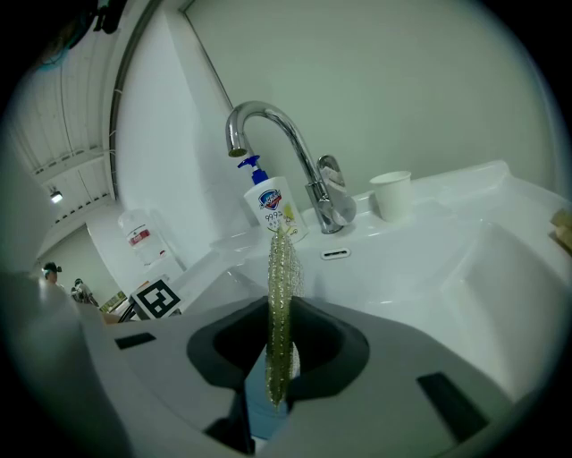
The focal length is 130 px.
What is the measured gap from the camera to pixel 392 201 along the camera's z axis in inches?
7.08

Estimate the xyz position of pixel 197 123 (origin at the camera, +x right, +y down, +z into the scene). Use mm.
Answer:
(-282, -354, 334)

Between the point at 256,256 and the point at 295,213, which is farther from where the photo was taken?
the point at 256,256

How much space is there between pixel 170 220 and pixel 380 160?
1095mm

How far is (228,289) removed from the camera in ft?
1.122

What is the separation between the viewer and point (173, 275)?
896mm

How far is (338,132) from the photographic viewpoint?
33.5 centimetres

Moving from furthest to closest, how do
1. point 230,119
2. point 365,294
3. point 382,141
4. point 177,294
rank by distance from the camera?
1. point 382,141
2. point 365,294
3. point 177,294
4. point 230,119

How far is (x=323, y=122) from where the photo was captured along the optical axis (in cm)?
33.7

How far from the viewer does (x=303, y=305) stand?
3.32 inches

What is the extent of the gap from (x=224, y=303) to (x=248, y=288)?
7.8 centimetres

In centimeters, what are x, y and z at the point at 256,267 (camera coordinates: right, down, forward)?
(-6.9, 9.7, 33.5)

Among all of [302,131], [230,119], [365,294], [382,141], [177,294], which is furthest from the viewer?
[302,131]

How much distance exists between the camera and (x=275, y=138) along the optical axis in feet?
1.357

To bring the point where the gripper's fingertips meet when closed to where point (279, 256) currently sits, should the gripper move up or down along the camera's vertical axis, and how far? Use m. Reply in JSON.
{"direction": "up", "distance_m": 0.032}

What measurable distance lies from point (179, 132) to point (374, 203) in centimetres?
69.4

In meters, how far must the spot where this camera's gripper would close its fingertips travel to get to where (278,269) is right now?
0.023

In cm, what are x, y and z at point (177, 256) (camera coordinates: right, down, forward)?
(-88.5, 21.9, 95.3)

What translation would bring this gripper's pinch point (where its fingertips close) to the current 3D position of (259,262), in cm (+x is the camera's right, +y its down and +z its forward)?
(-5.0, 2.7, 21.9)

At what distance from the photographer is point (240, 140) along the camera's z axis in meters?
0.134

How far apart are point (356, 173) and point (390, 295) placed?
0.344m

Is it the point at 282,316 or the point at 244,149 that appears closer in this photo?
the point at 282,316

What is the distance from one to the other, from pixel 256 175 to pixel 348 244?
8.60 inches

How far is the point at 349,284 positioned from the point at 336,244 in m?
0.087

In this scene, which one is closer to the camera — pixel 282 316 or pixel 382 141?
pixel 282 316

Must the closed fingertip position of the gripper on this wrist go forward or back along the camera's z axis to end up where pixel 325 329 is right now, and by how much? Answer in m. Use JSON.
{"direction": "back", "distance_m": 0.045}

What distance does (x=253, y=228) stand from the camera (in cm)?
42.8
